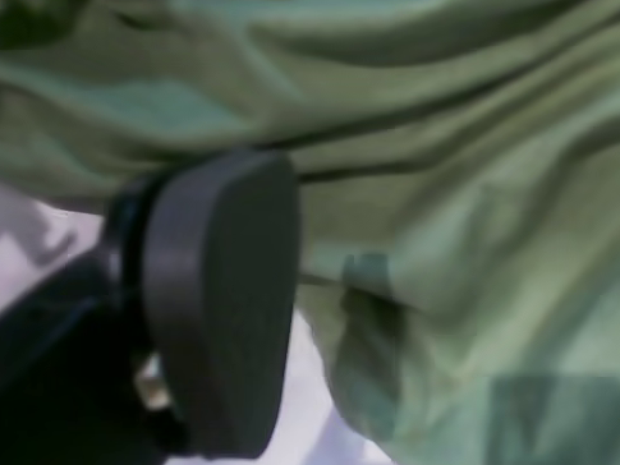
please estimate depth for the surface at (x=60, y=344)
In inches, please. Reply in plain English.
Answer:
The surface at (x=60, y=344) sits 2.9 inches from the camera.
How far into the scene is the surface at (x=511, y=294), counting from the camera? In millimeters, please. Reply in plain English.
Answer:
Measured from the camera, the surface at (x=511, y=294) is 195 millimeters away.
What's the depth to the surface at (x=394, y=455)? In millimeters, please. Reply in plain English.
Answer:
Looking through the camera, the surface at (x=394, y=455) is about 205 millimeters away.
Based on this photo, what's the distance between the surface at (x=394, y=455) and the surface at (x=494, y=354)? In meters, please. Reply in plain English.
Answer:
The surface at (x=394, y=455) and the surface at (x=494, y=354) sit about 0.043 meters from each other.
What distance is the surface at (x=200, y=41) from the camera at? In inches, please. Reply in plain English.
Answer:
The surface at (x=200, y=41) sits 8.1 inches from the camera.
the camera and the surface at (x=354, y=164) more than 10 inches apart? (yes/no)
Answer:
No.
